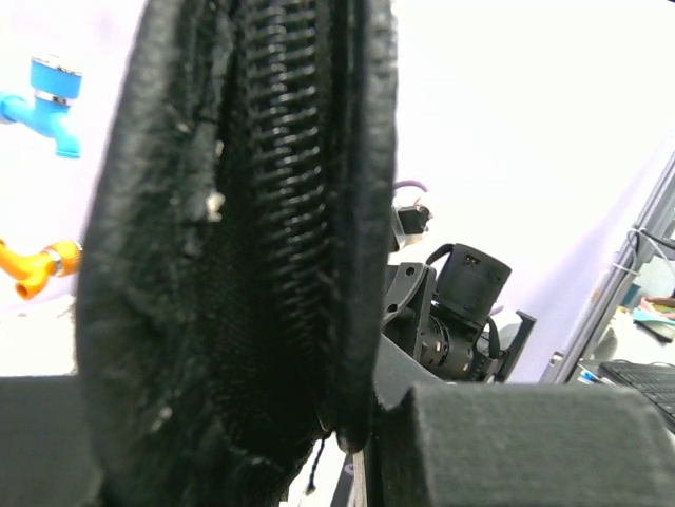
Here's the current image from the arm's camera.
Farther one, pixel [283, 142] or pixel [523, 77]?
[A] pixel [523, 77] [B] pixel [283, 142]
[A]
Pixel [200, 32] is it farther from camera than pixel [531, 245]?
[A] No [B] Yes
[A]
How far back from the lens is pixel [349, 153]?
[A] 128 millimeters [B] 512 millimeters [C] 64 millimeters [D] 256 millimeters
[C]
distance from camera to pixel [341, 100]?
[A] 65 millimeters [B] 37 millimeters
[A]
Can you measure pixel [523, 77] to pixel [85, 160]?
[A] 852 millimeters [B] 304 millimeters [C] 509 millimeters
[A]
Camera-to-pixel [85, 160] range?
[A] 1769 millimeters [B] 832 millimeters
[B]
